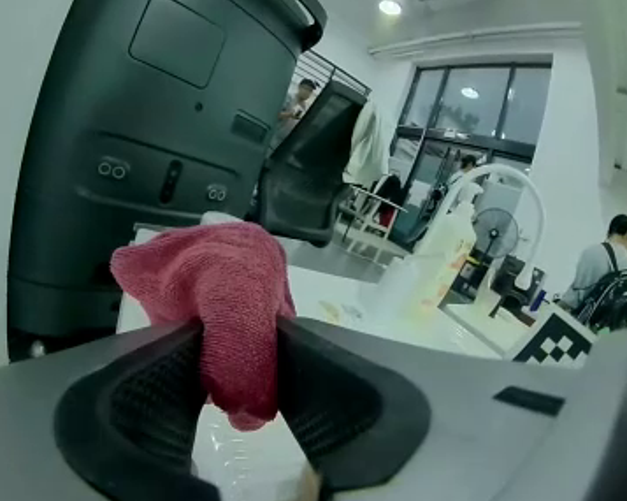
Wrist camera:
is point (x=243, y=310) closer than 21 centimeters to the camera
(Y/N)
Y.
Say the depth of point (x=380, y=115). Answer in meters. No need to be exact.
Roughly 0.89 meters.
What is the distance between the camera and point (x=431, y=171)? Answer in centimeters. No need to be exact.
Roughly 598 centimeters.
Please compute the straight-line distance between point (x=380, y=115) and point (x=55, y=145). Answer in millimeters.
Roughly 961 millimeters.
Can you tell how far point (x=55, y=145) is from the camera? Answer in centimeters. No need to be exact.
Roughly 26 centimeters.
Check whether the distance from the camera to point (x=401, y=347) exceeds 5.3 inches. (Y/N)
N.
